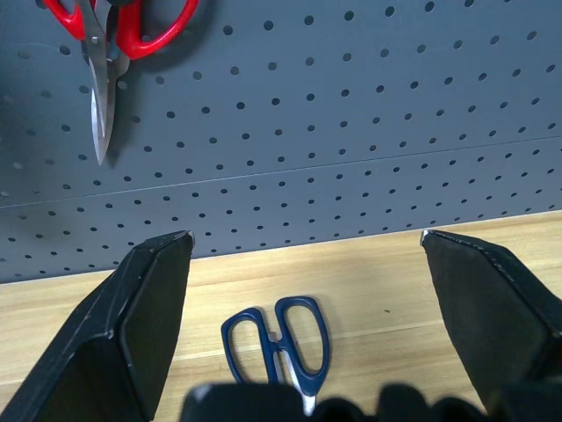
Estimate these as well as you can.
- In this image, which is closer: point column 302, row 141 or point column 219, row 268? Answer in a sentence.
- Depth-wise, of point column 302, row 141 and point column 219, row 268, the nearer is point column 302, row 141.
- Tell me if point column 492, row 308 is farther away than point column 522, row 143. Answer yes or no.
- no
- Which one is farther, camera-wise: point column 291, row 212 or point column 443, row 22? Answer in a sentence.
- Comparing point column 443, row 22 and point column 291, row 212, the more distant object is point column 291, row 212.
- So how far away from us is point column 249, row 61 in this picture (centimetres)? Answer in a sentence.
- The camera is separated from point column 249, row 61 by 21.3 cm.
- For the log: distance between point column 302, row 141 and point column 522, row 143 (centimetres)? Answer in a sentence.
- A string stretched from point column 302, row 141 to point column 522, row 143 would measure 18.2 cm.
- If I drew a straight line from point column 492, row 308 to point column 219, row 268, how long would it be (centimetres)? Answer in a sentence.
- From point column 492, row 308 to point column 219, row 268 it is 27.5 cm.
